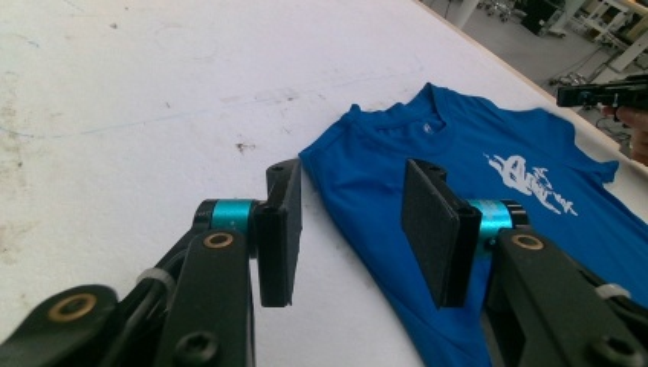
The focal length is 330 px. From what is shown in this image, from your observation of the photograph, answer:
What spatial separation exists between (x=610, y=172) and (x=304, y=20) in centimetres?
38.5

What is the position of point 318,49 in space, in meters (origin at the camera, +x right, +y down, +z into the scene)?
(-0.006, -0.142, 0.353)

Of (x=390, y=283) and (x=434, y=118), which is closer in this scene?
(x=390, y=283)

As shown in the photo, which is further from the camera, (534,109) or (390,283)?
(534,109)

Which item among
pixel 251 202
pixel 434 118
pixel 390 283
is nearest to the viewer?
pixel 251 202

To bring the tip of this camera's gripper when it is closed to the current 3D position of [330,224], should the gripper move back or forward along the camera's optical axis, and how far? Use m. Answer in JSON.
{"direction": "forward", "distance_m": 0.092}

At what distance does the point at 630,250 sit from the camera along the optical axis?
29.8 centimetres

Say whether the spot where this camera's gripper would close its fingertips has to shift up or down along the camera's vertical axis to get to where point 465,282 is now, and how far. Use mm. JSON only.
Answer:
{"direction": "down", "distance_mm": 17}

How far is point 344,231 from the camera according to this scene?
0.200 metres

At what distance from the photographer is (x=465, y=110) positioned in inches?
14.04

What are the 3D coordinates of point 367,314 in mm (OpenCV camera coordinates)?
(23, 69, 174)

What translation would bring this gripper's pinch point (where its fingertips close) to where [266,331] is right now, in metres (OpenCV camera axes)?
(-0.036, 0.060, 0.038)

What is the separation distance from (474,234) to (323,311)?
0.362 feet

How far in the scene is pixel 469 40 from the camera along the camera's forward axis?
0.568 metres

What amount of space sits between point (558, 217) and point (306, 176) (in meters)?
0.234

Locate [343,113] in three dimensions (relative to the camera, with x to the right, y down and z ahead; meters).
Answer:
(0.016, -0.060, 0.288)

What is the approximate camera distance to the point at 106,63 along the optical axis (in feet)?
0.757

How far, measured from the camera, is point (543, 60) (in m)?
3.041

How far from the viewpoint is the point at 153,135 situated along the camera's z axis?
0.203 metres

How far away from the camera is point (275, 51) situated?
32.1 cm

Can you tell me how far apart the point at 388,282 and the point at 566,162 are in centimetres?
30.0

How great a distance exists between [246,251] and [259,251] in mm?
12

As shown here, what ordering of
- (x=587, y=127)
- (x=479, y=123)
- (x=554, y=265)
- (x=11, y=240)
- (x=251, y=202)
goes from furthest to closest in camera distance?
(x=587, y=127)
(x=479, y=123)
(x=11, y=240)
(x=251, y=202)
(x=554, y=265)

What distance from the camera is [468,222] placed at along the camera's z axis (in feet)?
0.250

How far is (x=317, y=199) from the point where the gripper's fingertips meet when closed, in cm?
10.2

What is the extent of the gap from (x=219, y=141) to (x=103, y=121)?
0.067 meters

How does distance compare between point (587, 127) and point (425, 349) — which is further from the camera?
point (587, 127)
